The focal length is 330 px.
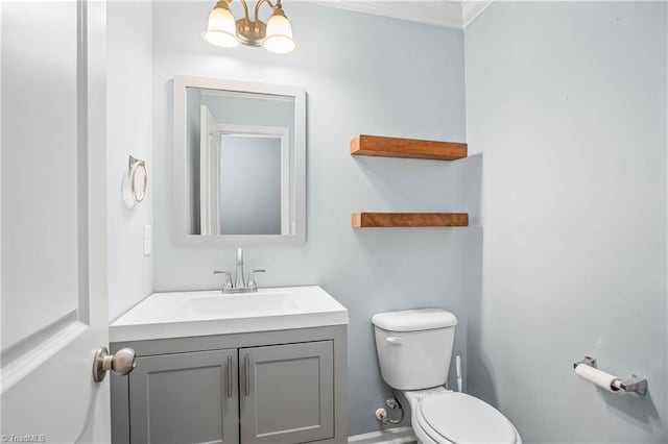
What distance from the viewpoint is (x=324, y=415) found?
1248 mm

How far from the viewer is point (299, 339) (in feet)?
4.01

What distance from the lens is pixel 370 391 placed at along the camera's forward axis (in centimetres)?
178

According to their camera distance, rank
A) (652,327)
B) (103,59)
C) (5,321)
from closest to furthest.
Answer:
(5,321), (103,59), (652,327)

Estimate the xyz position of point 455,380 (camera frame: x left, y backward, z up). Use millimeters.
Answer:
(-720, -1931, -942)

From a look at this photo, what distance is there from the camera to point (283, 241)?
1.68 meters

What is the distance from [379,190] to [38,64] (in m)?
1.55

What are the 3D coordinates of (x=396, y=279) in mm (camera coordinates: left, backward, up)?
(-352, -1851, -329)

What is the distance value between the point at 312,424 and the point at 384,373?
0.59m

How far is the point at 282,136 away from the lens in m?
1.70

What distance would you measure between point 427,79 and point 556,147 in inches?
33.6

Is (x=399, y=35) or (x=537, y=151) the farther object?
(x=399, y=35)

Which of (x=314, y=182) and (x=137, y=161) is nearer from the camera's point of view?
(x=137, y=161)

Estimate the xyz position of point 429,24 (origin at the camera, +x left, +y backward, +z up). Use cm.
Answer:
(-57, -193, 117)

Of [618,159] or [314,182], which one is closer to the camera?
[618,159]

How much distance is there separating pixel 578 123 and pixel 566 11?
0.48 metres

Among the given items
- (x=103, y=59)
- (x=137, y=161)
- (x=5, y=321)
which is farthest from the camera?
(x=137, y=161)

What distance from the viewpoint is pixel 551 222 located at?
4.59 ft

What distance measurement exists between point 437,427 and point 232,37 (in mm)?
1826

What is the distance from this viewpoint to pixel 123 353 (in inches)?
23.9

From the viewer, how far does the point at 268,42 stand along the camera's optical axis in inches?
57.5

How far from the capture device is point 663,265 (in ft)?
3.36

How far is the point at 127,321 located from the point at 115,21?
1029 mm
